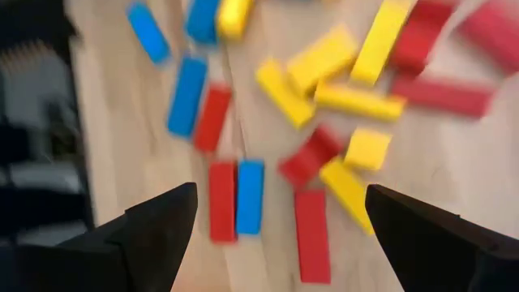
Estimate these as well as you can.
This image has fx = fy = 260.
If this photo were rotated 90 degrees counterclockwise, would the short blue block @ 147,29 end up nearer the top or bottom?
Answer: bottom
Splitting the photo down the middle, which half would be wrong to throw away if the short blue block @ 147,29 is needed, left or right?
Answer: left
